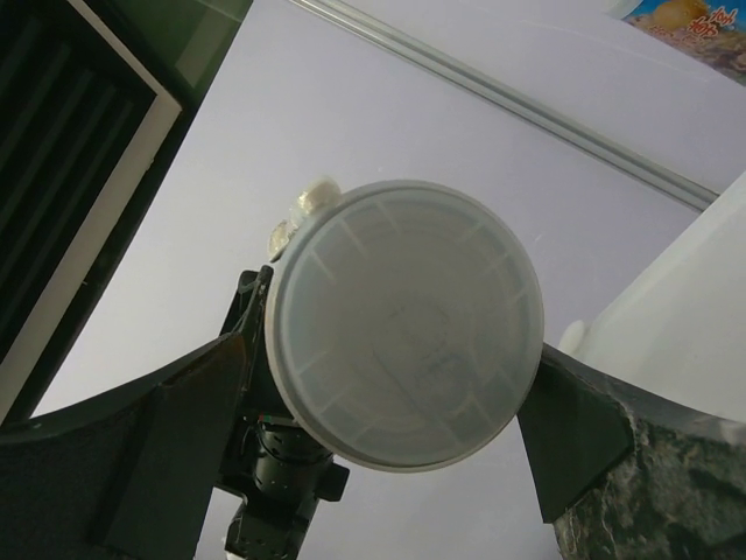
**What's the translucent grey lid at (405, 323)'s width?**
6.4 cm.

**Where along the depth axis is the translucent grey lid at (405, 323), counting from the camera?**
10.1 cm.

